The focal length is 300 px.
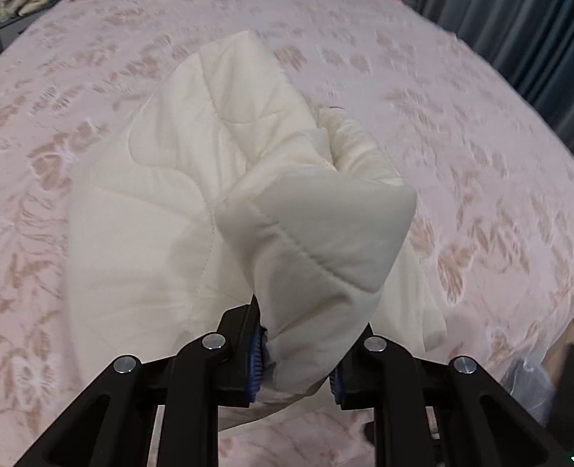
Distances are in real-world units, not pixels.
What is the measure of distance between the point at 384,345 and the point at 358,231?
0.034 m

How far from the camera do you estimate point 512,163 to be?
45.4 cm

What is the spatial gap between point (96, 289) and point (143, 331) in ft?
0.207

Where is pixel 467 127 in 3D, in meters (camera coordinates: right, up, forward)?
(0.360, 0.204, 0.488)

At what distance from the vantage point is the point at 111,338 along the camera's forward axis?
19.6cm

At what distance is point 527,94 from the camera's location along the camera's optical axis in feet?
3.082

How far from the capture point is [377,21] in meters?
0.790

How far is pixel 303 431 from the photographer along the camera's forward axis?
212 mm

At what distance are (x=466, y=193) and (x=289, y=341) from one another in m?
0.408

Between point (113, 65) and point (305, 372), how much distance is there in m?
0.640

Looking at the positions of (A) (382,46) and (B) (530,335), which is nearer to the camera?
(B) (530,335)

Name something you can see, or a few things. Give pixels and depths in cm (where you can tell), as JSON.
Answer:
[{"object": "cream quilted garment", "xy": [218, 185]}, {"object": "pink flowered bedspread", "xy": [464, 98], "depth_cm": 56.6}]

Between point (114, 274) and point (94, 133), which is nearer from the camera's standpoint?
point (114, 274)

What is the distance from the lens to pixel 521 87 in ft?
3.171

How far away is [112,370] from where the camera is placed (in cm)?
6.4

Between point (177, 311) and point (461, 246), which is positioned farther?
point (461, 246)

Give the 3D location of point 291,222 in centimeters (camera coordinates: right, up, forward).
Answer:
(0.1, 0.3, 7.1)

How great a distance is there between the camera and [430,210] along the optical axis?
13.83 inches
